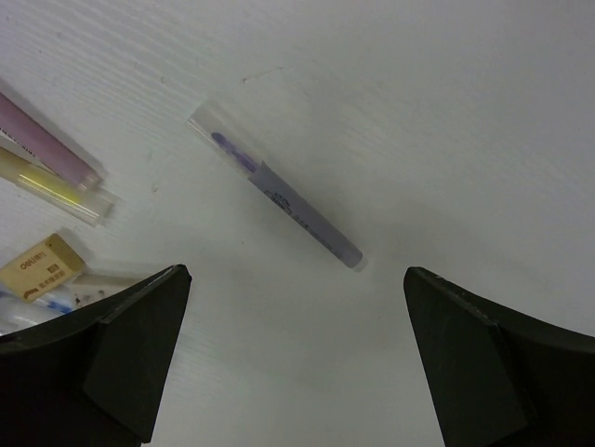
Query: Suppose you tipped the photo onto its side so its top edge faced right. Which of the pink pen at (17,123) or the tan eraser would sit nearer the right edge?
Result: the pink pen
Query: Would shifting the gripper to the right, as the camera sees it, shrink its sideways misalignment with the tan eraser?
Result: no
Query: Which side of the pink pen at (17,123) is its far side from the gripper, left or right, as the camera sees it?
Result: left
